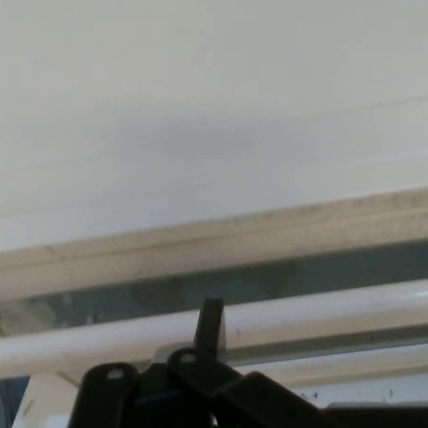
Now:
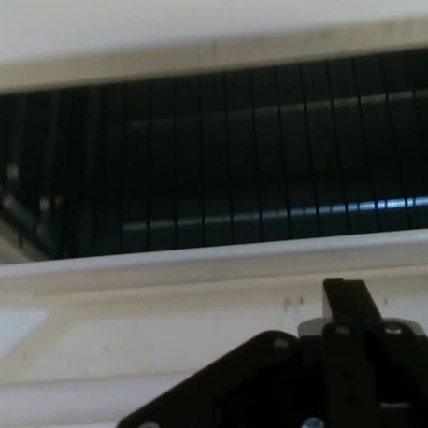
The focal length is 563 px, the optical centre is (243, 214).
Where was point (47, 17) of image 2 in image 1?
[115, 205]
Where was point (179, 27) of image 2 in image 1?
[210, 209]
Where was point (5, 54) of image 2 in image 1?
[86, 233]
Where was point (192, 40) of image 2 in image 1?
[219, 218]
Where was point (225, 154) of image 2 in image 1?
hidden
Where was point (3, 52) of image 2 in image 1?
[84, 232]
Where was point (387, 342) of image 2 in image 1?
on the gripper
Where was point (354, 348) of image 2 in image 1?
on the gripper
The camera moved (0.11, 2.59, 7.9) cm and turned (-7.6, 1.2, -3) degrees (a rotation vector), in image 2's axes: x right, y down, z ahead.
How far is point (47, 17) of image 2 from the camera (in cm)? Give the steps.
Match in image 1: (115, 205)
Lens distortion: small
Without the rotation = (115, 205) rotated by (7.6, -1.2, 3) degrees = (104, 122)
Parallax in y = 122 - 17 = 105 px
Pixels from centre = 122 - 214 = -92 px
Depth = (focal length * move down - pixels from centre * move ahead) / parallax = (563 * 2.59 - (-92) * 7.9) / 105 = (1458.17 - (-726.8)) / 105 = 2184.97 / 105 = 20.8 cm
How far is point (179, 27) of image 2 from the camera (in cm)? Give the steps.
Match in image 1: (210, 209)
Lens distortion: small
Without the rotation = (210, 209) rotated by (7.6, -1.2, 3) degrees = (200, 132)
Parallax in y = 132 - 27 = 105 px
Pixels from centre = 132 - 214 = -82 px
Depth = (focal length * move down - pixels from centre * move ahead) / parallax = (563 * 2.59 - (-82) * 7.9) / 105 = (1458.17 - (-647.8)) / 105 = 2105.97 / 105 = 20.1 cm
